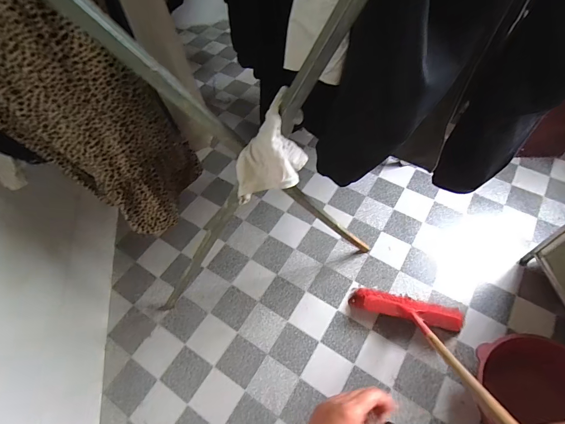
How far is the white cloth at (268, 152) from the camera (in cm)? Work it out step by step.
Opposite edges: (283, 85), (283, 189)
True size ≈ 19.1 cm
Size in pixels = 189 - 85 = 104 px
Focal length ≈ 330 px
Depth = focal length · true size / size in pixels = 330 · 19.1 / 104 = 60.6 cm
